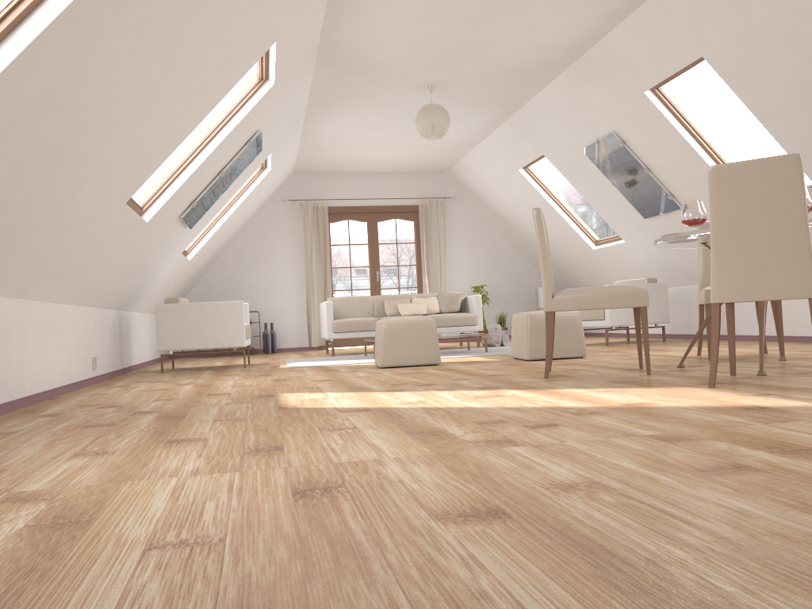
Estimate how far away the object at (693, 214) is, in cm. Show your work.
Opposite edges: (695, 200), (695, 229)
True size ~ 16.3 cm
Size in the image = 229 - 200 = 29 px
Focal length ~ 700 px
Distance = focal length * true size / size in the image = 700 * 16.3 / 29 = 393.4 cm
